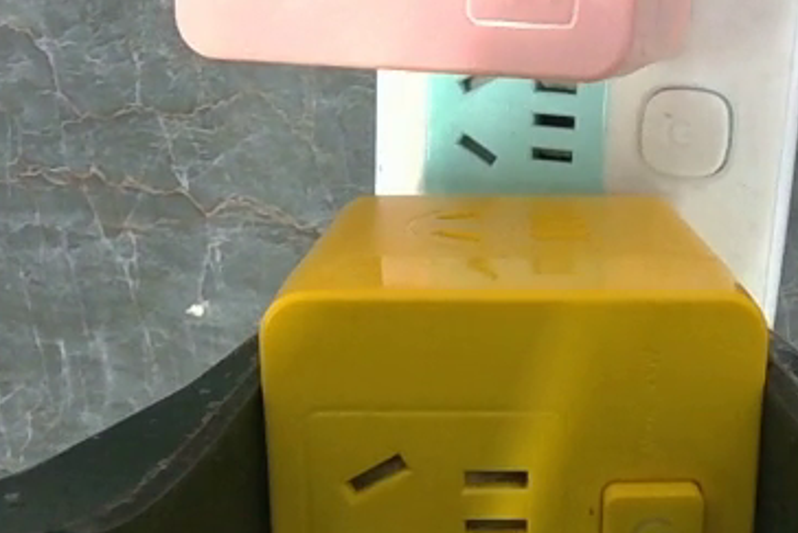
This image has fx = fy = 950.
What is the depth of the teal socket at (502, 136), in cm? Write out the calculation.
Real span ≈ 3.4 cm
Edge pixels: (426, 134), (606, 141)
Span in pixels = √((606 - 426)² + (141 - 134)²) = 180 px
Distance = focal length · real span / span in pixels = 950 · 3.4 / 180 = 17.9 cm
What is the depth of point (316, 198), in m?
0.22
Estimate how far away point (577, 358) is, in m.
0.11
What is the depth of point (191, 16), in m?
0.12
